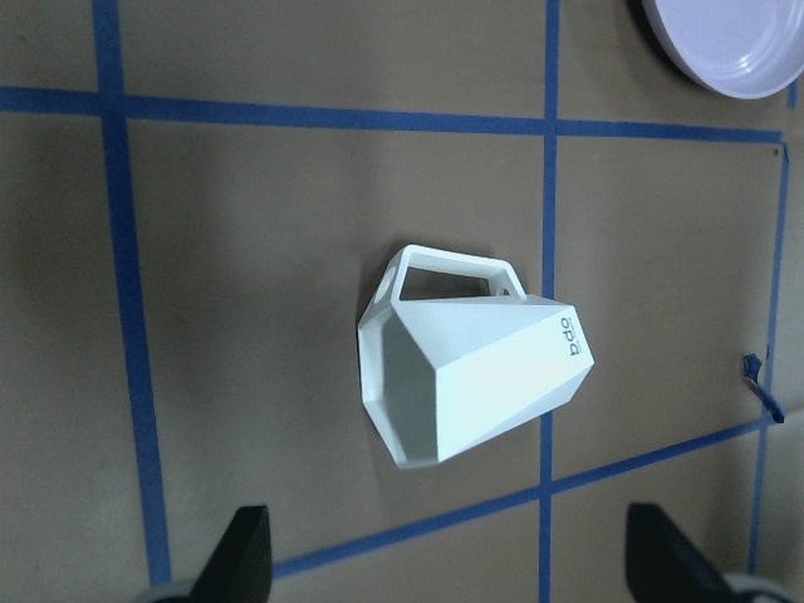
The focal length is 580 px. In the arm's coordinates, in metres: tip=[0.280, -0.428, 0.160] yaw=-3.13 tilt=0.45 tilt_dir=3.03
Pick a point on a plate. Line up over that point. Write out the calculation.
Plate: pixel (741, 47)
Where the gripper would land: (294, 370)
Error right in the image ~ 0.332 m
Error up in the image ~ 0.195 m
Image right, in the arm's axes = (cos(yaw), sin(yaw)) = (cos(-3.13), sin(-3.13)) = (-1.000, -0.012)
Image up, in the arm's axes = (-sin(yaw), cos(yaw)) = (0.012, -1.000)
Move = error right * image right + error up * image up = 0.332 * (-1.000, -0.012) + 0.195 * (0.012, -1.000) = (-0.330, -0.199) m
Goal = tip + move = (0.280, -0.428) + (-0.330, -0.199) = (-0.050, -0.627) m
Distance to move = sqrt((-0.330)**2 + (-0.199)**2) = 0.385 m
Already lined up (within 0.02 m)? 0.385 >= 0.02, so no
